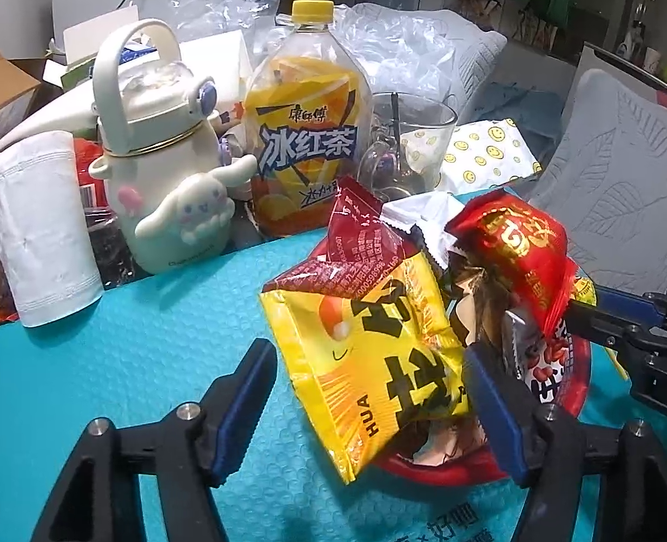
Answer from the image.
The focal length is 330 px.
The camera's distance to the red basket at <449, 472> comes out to 0.116 m.
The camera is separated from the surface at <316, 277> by 0.139 m.
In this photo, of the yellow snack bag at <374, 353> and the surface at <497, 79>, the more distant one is the surface at <497, 79>.
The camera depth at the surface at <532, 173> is 0.346 m.
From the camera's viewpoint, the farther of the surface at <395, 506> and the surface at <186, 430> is the surface at <395, 506>.
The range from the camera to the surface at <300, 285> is 0.137 m.
